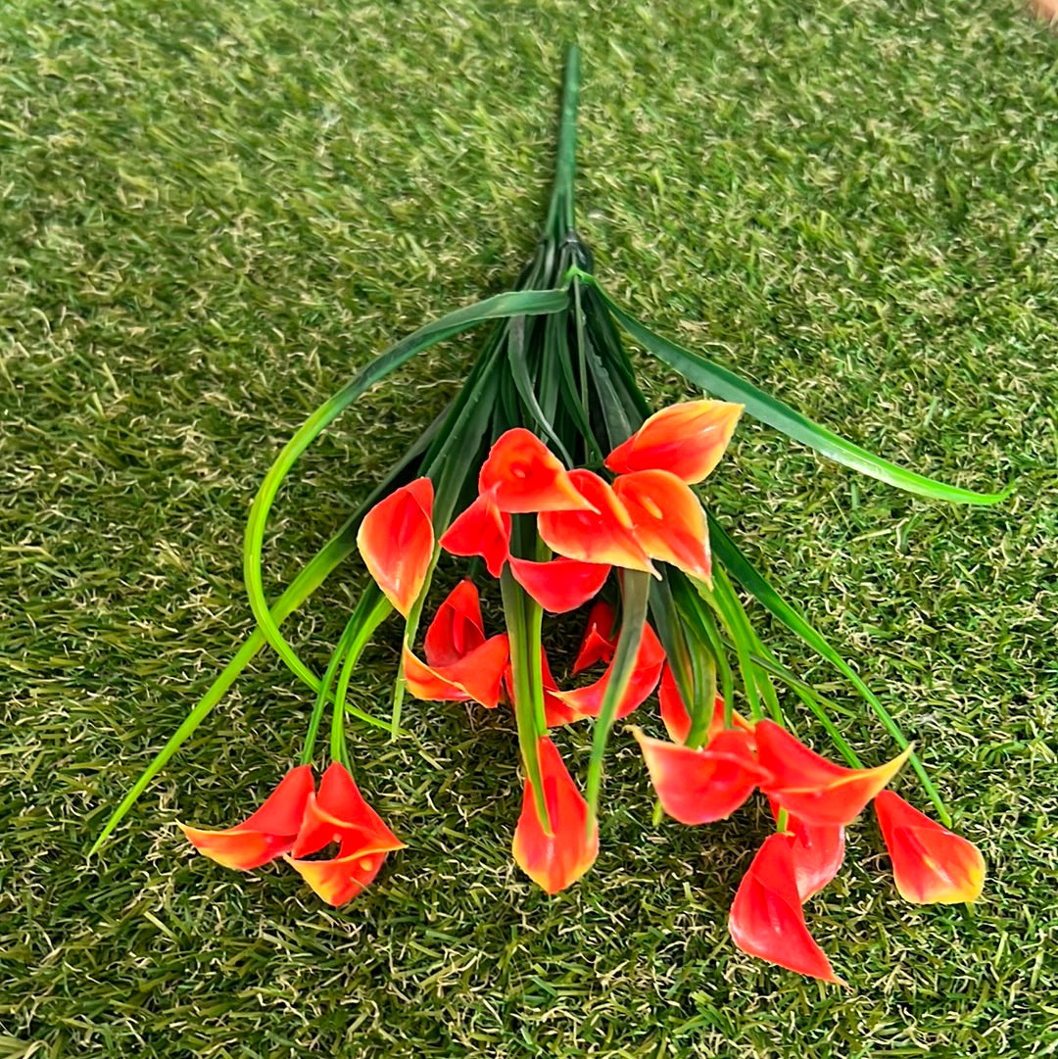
Question: Estimate the actual length of the orange calla lily flower at (x=564, y=825). Give it in centimetres.
Answer: 4.6

Question: the orange calla lily flower at (x=564, y=825) how wide
Give it in centimetres.
Answer: 2.4

Question: Can you estimate how wide the synthetic grass blade at (x=791, y=418) actually is? Give it in centimetres.
Answer: 0.7

Question: So how far away from us is the bright green leaf blade at (x=279, y=614) in this picture? Give it in centimetres.
Answer: 43.4

